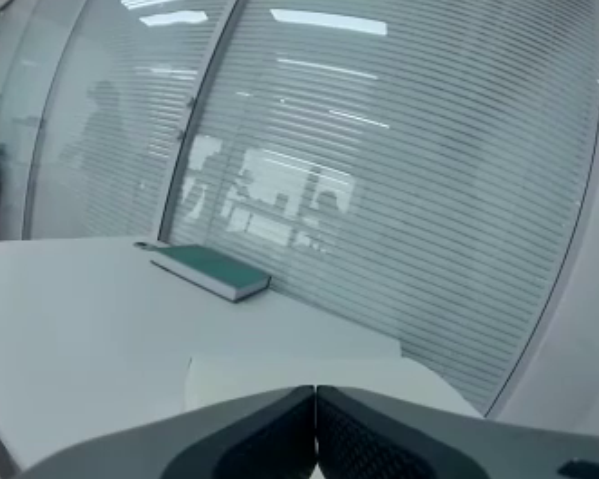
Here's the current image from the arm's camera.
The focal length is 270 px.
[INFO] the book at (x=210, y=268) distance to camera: 604 mm
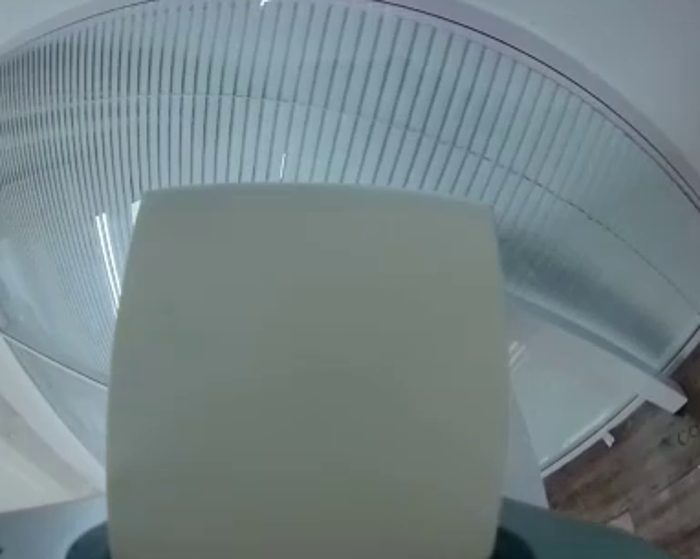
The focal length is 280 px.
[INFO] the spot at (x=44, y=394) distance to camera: 913 mm
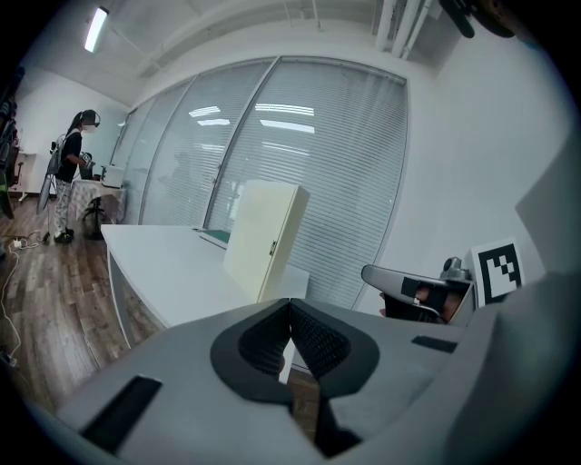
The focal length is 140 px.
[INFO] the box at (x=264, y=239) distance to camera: 336 mm
